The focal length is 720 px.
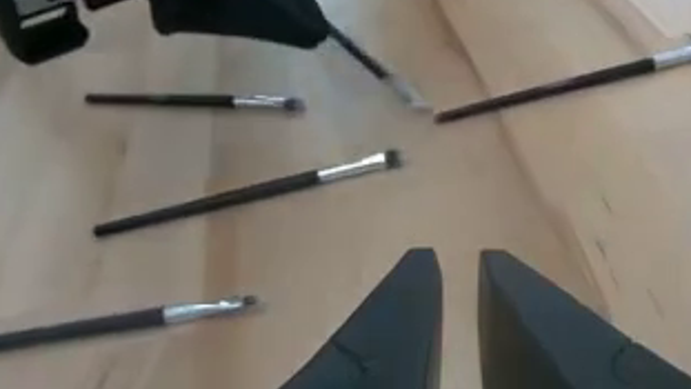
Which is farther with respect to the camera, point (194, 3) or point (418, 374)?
point (194, 3)

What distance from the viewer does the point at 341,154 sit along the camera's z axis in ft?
1.10

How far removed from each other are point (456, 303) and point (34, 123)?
11.34 inches

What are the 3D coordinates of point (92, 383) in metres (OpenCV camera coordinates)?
(-0.091, 0.068, 0.268)

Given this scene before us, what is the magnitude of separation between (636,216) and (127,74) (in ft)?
1.02

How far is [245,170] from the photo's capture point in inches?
13.49

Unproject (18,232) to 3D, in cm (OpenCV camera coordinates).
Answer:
(-15.3, 1.7, 35.0)

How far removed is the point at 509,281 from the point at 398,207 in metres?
0.20

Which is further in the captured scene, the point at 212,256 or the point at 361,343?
the point at 212,256

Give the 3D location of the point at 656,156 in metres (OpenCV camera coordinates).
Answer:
(0.126, -0.015, 0.283)

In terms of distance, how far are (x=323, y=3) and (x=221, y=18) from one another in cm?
16.1

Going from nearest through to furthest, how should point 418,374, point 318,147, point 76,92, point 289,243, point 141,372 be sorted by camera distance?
point 418,374
point 141,372
point 289,243
point 318,147
point 76,92

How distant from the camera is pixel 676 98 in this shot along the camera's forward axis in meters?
0.31

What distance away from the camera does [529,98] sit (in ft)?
1.09

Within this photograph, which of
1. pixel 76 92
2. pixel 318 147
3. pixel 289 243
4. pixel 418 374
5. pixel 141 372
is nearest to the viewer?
pixel 418 374

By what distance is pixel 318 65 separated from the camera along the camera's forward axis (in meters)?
0.40

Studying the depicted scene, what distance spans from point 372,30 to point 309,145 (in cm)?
10.4

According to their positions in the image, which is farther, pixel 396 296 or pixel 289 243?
pixel 289 243

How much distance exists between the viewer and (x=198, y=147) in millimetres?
366

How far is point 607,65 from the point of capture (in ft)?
1.10

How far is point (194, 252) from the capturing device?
1.012 ft

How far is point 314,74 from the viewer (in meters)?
0.39

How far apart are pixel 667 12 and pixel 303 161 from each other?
0.20m
